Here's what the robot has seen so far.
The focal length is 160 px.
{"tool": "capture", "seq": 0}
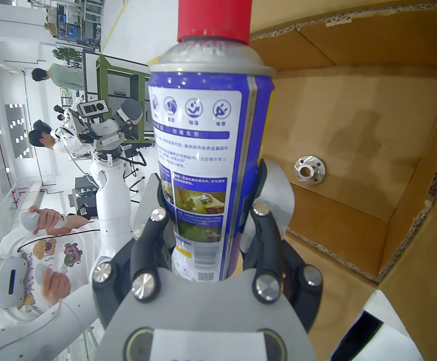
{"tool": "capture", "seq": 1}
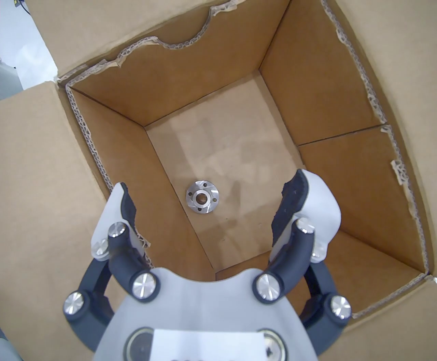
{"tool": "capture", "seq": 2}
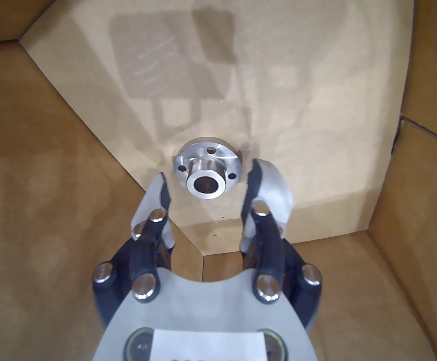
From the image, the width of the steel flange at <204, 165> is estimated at 2.0 inches.
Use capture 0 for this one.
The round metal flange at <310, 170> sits 12.2 inches from the camera.
